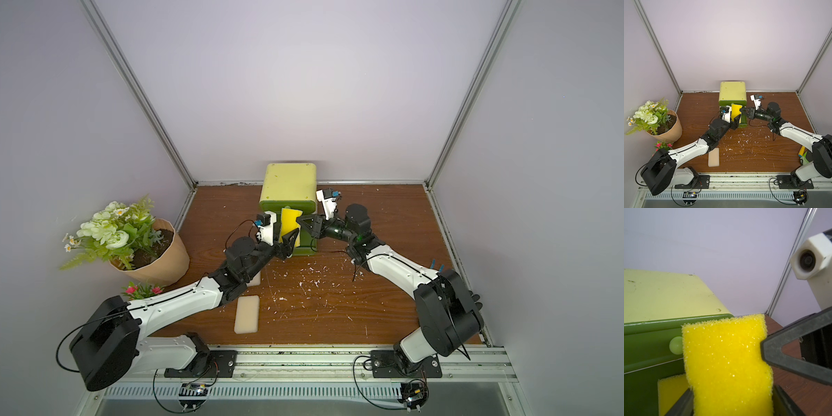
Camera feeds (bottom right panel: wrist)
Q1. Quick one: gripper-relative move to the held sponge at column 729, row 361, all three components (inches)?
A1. left 0.1 / up 1.2 / back 0.2

